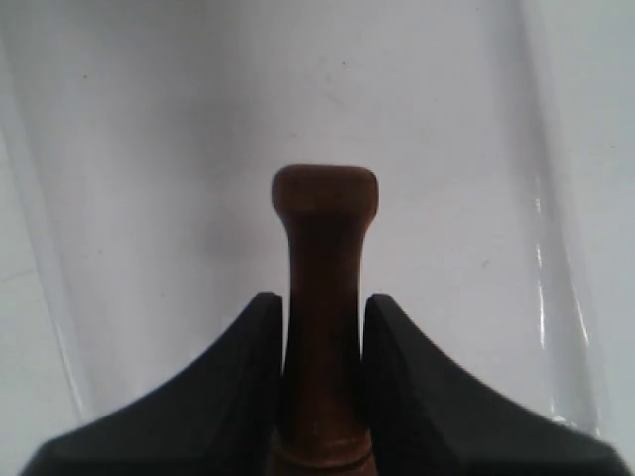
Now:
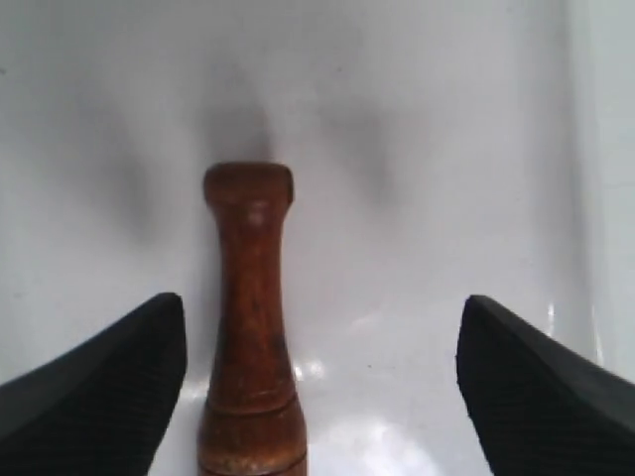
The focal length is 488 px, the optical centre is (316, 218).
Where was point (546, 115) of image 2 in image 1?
[522, 88]
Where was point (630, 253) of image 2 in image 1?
[601, 203]
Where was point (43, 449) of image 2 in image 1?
on the gripper
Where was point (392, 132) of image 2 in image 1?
[392, 108]
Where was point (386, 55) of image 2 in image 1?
[385, 44]
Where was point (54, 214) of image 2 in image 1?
[123, 187]
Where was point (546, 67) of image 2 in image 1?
[520, 48]
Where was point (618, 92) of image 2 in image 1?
[584, 66]
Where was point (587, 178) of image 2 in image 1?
[560, 141]
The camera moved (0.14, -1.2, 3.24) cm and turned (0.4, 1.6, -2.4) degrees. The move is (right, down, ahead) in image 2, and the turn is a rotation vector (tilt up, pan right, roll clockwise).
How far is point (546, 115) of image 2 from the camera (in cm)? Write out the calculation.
Same point in image 1: (522, 88)
Lens distortion: small
Without the rotation = (522, 88) rotated by (-0.4, -1.6, 2.4) degrees = (511, 101)
Disparity in x = 511 - 546 = -35 px
Pixels from centre = 511 - 316 = 195 px
Depth = (focal length · move right - pixels from centre · move ahead) / disparity = (488 · 0.14 - 195 · 3.24) / (-35) = (68.32 - 631.8) / (-35) = -563.48 / (-35) = 16.1 cm
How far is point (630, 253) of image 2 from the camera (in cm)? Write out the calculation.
Same point in image 1: (601, 203)
Lens distortion: small
Without the rotation = (601, 203) rotated by (-0.4, -1.6, 2.4) degrees = (583, 218)
Disparity in x = 583 - 630 = -47 px
Pixels from centre = 583 - 316 = 267 px
Depth = (focal length · move right - pixels from centre · move ahead) / disparity = (488 · 0.14 - 267 · 3.24) / (-47) = (68.32 - 865.08) / (-47) = -796.76 / (-47) = 17.0 cm
